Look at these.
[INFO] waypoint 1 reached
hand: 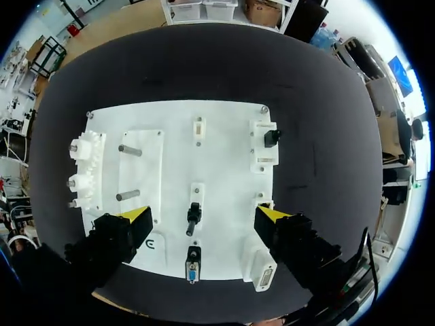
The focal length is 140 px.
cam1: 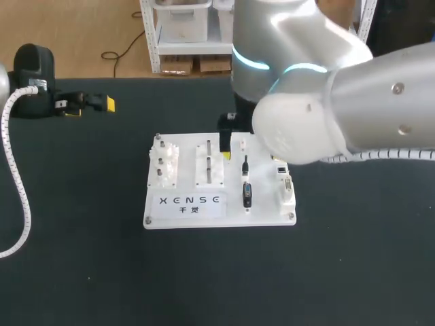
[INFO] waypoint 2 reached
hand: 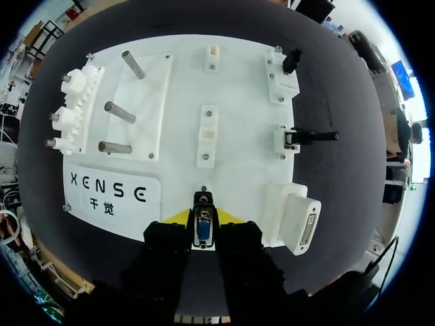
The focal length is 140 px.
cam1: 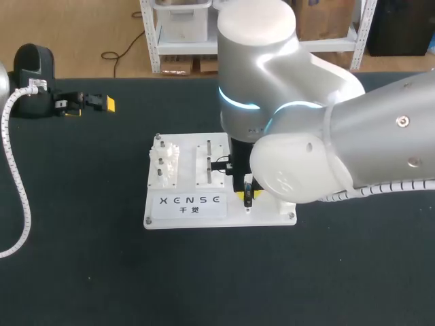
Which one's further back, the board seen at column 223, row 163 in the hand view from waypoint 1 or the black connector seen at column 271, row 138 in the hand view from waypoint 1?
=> The board is deeper.
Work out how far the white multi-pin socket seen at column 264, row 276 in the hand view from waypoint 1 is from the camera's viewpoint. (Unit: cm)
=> 10 centimetres, roughly.
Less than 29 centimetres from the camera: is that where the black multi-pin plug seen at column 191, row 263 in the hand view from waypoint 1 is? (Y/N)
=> Y
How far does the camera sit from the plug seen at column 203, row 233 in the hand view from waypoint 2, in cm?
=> It's 9 centimetres away.
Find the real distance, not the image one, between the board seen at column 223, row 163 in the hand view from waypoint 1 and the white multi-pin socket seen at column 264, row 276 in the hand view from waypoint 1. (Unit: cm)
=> 14 centimetres
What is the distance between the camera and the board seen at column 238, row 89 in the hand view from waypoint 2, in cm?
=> That's 13 centimetres.
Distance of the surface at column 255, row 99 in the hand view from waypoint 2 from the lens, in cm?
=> Depth: 14 centimetres.
